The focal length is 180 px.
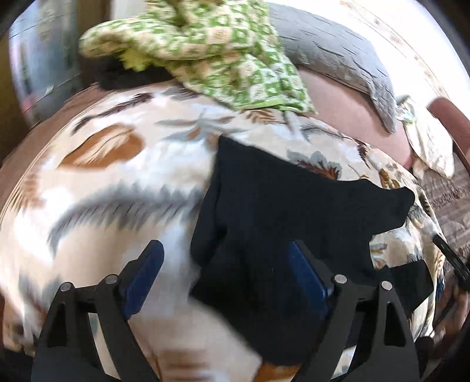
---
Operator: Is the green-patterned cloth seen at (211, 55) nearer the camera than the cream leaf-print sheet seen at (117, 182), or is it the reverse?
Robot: the cream leaf-print sheet
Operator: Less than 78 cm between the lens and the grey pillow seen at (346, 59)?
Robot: yes
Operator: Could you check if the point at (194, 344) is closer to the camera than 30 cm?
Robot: yes
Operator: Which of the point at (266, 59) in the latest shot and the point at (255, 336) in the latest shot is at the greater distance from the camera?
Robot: the point at (266, 59) in the latest shot
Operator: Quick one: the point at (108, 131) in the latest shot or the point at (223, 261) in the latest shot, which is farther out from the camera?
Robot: the point at (108, 131) in the latest shot
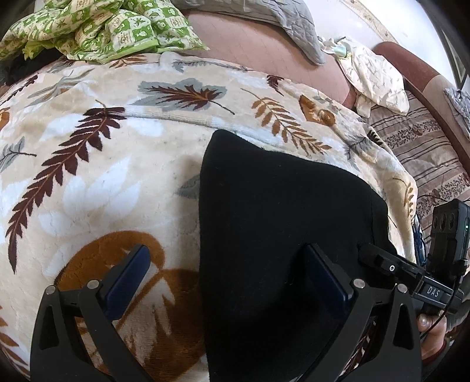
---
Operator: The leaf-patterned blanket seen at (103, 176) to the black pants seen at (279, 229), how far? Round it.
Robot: approx. 15 cm
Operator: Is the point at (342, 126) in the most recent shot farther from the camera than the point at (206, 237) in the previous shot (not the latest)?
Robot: yes
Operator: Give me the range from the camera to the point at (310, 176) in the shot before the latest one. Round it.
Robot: approx. 28 cm
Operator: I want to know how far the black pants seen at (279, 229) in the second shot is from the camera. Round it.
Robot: approx. 12 cm
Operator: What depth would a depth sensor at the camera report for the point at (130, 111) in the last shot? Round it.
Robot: approx. 18 cm
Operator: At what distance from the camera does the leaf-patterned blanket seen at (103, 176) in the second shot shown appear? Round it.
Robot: approx. 13 cm
